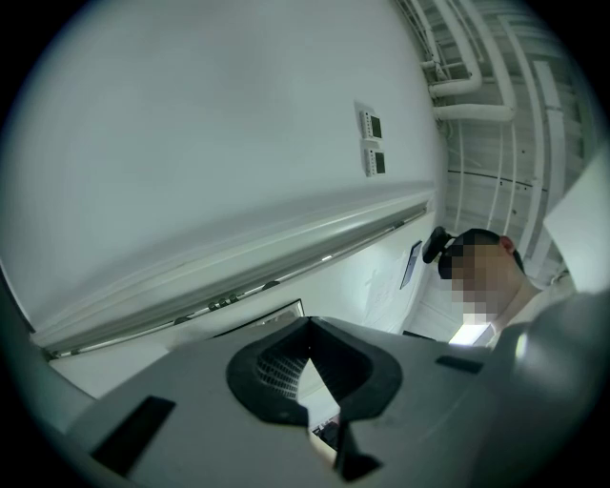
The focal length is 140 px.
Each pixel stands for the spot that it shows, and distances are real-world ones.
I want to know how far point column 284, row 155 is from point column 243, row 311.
about 32.5 cm
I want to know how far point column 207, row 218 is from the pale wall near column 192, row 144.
about 13.3 cm
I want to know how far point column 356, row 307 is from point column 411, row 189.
about 55.2 cm
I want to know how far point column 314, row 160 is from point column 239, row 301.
about 33.6 cm
